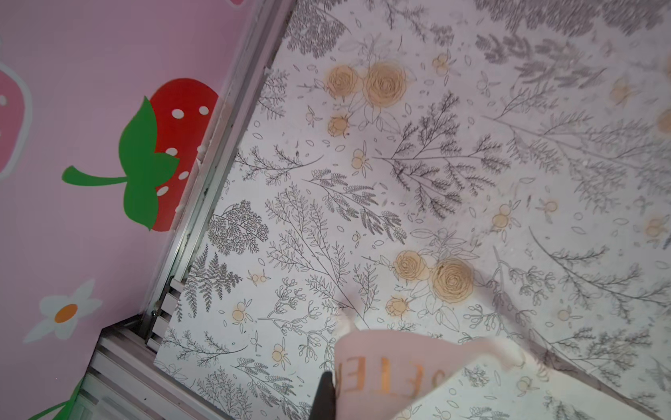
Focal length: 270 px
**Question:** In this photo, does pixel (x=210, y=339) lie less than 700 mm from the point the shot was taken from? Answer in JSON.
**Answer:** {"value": true}

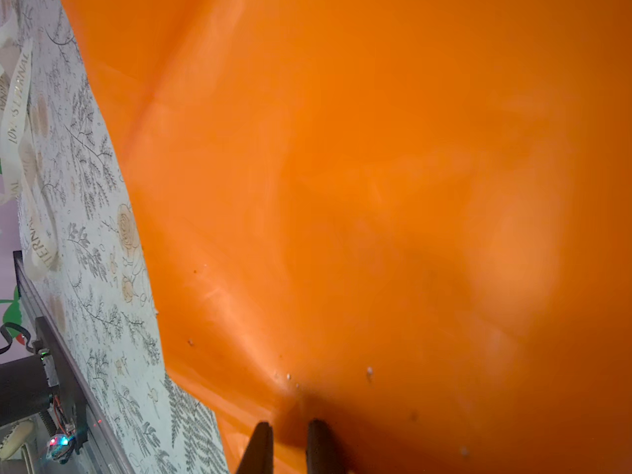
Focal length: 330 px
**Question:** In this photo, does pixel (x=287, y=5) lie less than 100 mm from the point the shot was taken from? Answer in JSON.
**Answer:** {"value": true}

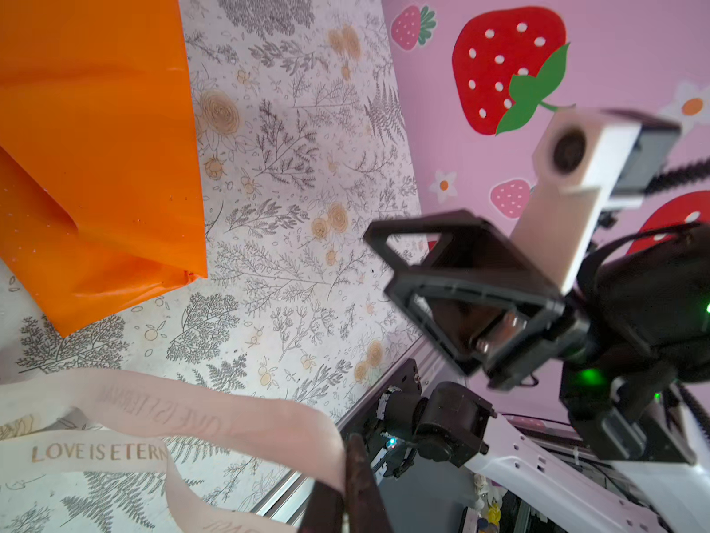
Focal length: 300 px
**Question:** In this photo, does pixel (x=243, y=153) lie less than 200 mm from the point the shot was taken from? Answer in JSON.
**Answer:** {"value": false}

